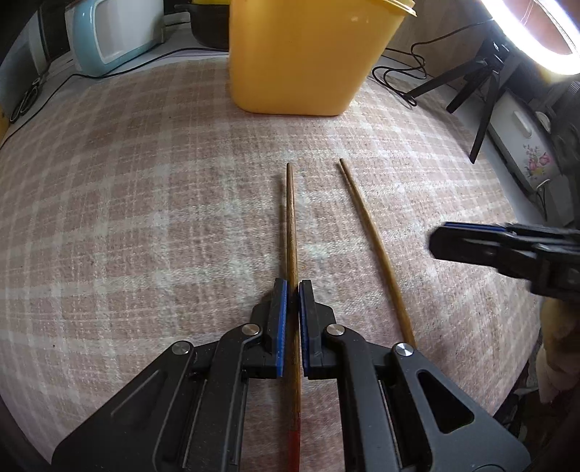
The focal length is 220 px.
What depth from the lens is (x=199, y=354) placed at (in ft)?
0.218

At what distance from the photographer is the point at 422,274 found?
0.155m

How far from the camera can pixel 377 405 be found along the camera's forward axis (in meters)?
0.042

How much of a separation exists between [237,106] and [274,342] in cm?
19.2

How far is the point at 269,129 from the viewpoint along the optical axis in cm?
17.6

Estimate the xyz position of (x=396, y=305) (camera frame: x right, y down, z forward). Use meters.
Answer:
(0.074, 0.053, 0.139)

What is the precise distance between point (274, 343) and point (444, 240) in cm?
10.1

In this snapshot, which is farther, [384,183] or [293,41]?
[384,183]

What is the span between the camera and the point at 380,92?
258 millimetres

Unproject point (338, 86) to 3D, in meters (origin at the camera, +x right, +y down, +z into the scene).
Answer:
(0.041, -0.124, 0.162)

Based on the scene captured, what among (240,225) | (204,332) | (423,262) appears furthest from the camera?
(423,262)

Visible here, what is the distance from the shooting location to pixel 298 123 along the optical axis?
0.613 feet

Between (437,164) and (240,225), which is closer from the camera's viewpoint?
(240,225)

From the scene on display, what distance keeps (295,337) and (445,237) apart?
10.1 cm

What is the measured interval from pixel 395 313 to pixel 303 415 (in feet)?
0.303

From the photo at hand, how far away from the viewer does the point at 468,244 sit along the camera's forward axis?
0.090 meters

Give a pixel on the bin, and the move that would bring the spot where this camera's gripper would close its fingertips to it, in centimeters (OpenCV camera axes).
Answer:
(304,55), offset (1.0, -16.2, -0.5)

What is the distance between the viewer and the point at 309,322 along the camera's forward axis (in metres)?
0.083
